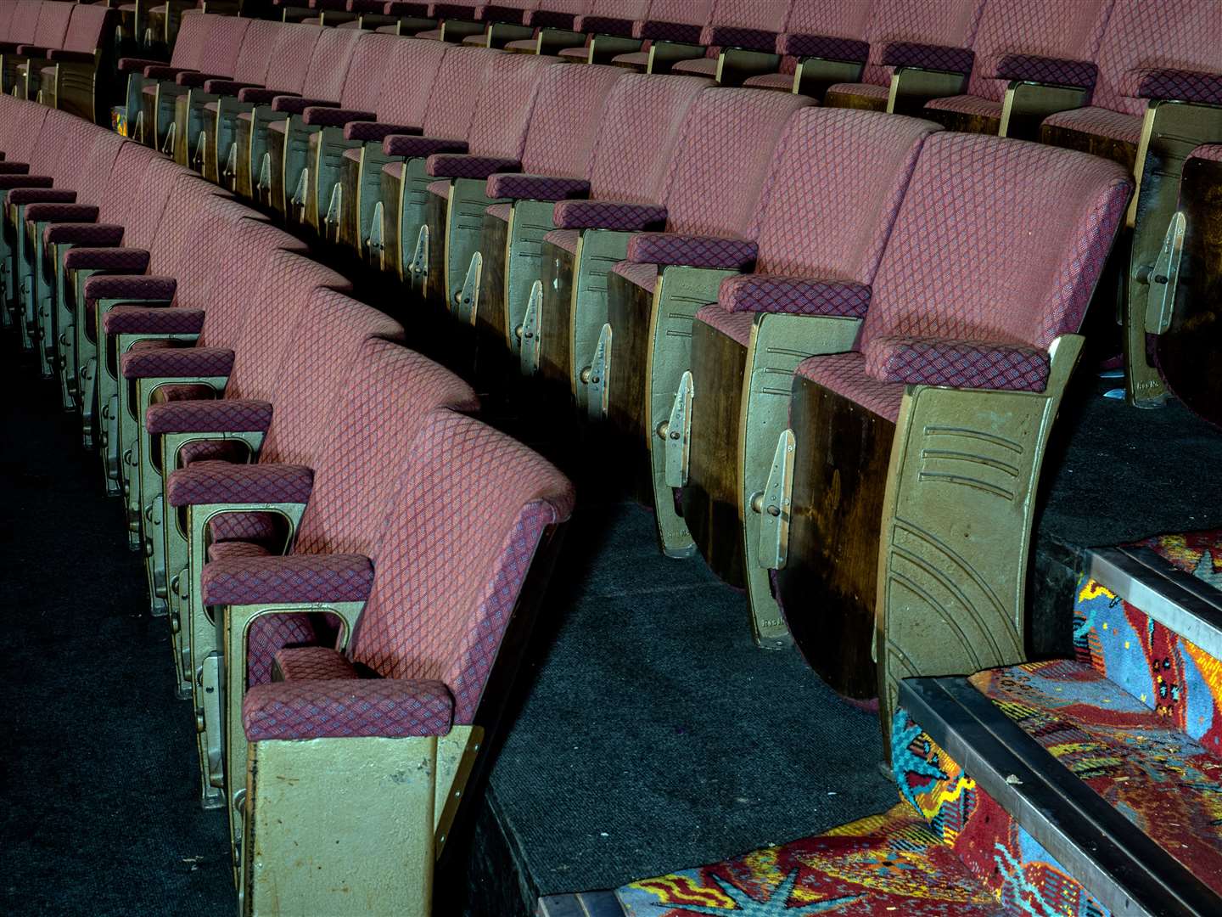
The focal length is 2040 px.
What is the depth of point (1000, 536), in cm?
360.3
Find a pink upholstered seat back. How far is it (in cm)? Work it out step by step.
Pixel: (456, 555)
Opposite edges: (417, 677), (495, 430)
Size in the image = √((495 - 417)² + (677 - 430)²) = 259 px
True size ≈ 41.7 cm
Distance = focal length · true size / size in the image = 2040 · 41.7 / 259 = 328.4 cm
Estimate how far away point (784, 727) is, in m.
3.698
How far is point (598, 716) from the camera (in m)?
3.709
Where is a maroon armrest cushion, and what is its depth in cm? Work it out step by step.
Pixel: (346, 709)
Opposite edges: (243, 709), (451, 709)
Size in the image = 451 - 243 = 208 px
True size ≈ 31.3 cm
Distance = focal length · true size / size in the image = 2040 · 31.3 / 208 = 307.0 cm
